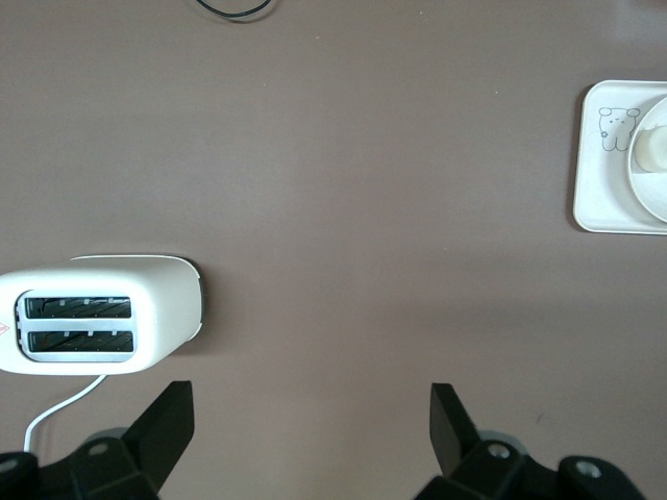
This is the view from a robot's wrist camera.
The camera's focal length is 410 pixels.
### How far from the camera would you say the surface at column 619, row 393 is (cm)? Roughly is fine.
63cm

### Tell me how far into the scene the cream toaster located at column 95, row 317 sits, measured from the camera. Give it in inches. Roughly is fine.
18in

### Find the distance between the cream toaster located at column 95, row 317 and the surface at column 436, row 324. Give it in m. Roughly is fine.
0.46m

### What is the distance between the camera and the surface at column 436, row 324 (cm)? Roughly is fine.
62cm

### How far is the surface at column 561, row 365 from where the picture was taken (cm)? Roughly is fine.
63cm

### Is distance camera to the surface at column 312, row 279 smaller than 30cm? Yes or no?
no

